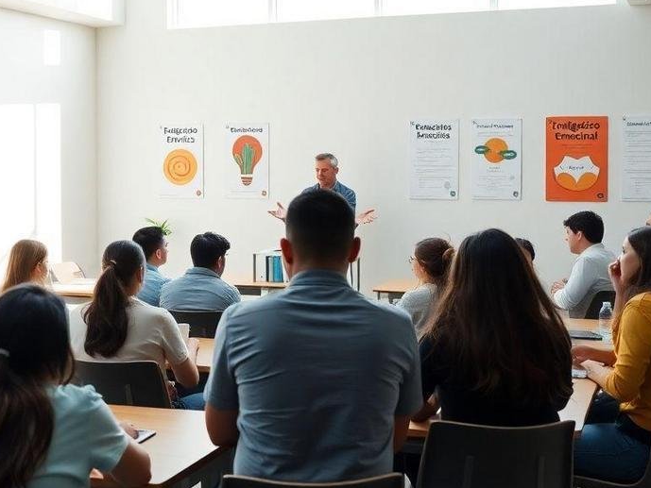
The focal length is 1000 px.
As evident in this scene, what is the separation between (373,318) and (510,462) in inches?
29.0

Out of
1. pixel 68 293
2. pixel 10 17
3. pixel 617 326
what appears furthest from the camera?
pixel 10 17

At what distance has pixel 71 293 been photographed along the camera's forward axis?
696 cm

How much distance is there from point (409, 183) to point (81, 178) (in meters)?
3.18

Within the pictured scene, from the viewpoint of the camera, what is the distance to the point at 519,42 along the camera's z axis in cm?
856

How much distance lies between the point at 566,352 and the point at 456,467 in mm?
448

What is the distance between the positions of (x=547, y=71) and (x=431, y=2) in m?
1.19

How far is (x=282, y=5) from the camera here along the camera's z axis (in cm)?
930

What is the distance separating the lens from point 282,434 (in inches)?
90.7

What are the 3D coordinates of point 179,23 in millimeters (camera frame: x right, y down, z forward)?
(-1414, -2142, 9522)

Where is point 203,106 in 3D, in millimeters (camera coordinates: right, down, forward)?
(-1157, -1312, 9395)

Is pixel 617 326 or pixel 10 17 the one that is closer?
pixel 617 326

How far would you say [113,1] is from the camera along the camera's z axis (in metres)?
9.38

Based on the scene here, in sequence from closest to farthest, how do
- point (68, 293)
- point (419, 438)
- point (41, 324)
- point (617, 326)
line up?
1. point (41, 324)
2. point (419, 438)
3. point (617, 326)
4. point (68, 293)

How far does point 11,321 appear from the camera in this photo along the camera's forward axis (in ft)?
6.68

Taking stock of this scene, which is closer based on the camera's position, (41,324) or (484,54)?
(41,324)

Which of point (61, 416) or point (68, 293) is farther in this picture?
point (68, 293)

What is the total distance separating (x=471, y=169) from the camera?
875 cm

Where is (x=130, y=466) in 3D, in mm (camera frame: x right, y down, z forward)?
(-452, 518, 2297)

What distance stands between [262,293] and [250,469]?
6204 mm

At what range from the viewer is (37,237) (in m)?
8.95

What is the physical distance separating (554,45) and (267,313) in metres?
6.78

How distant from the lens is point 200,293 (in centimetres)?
484
